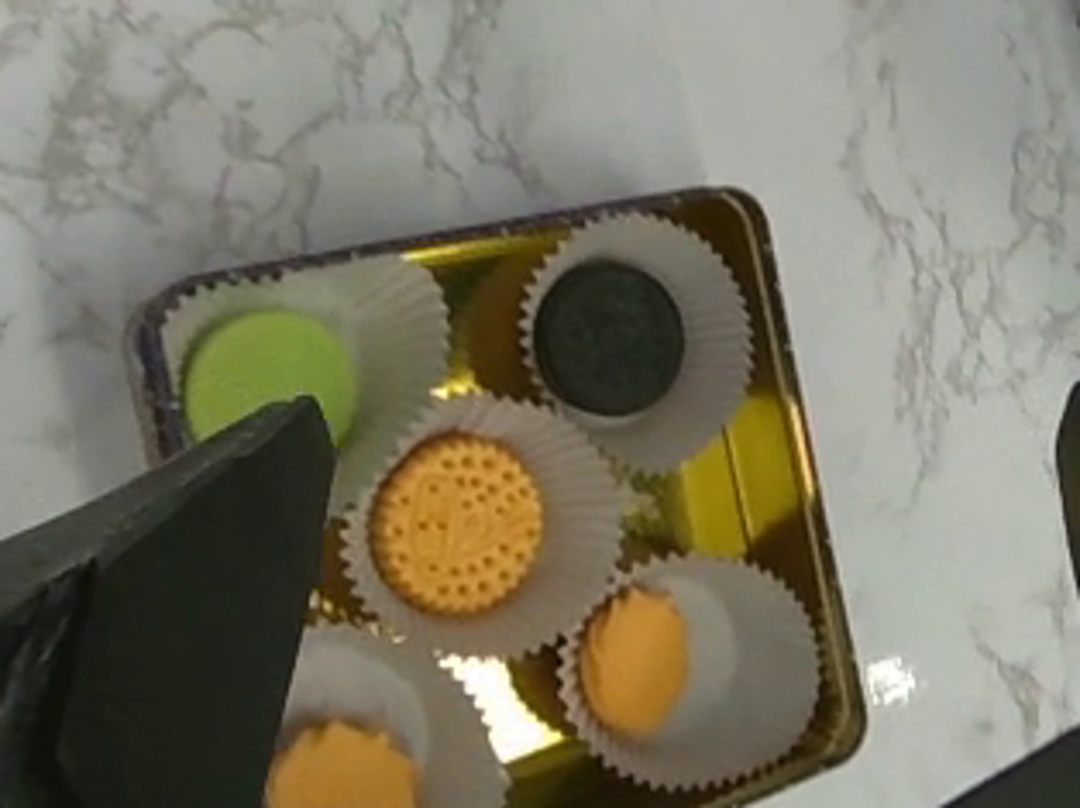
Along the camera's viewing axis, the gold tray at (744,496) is 0.41 m out.
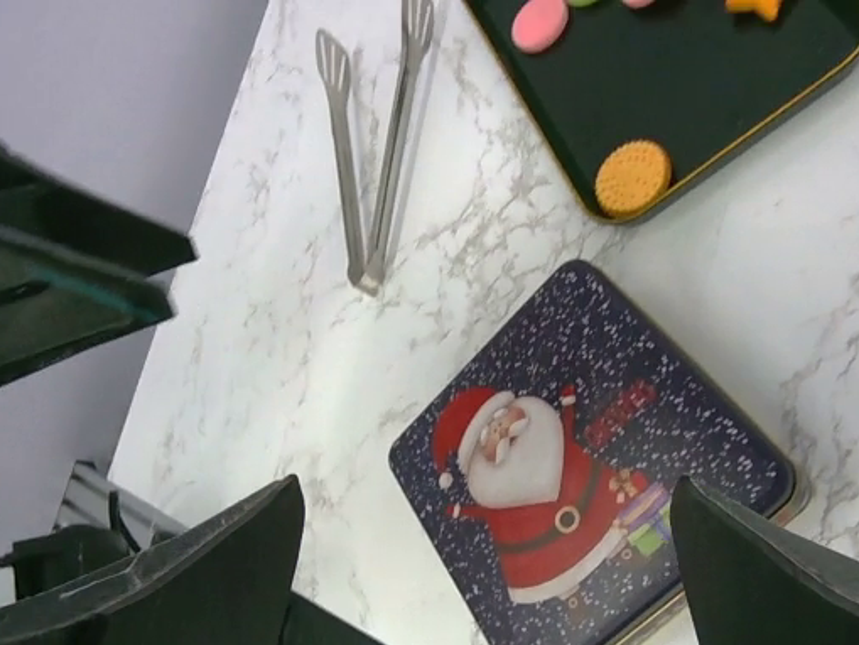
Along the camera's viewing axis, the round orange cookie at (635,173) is 0.40 m out.
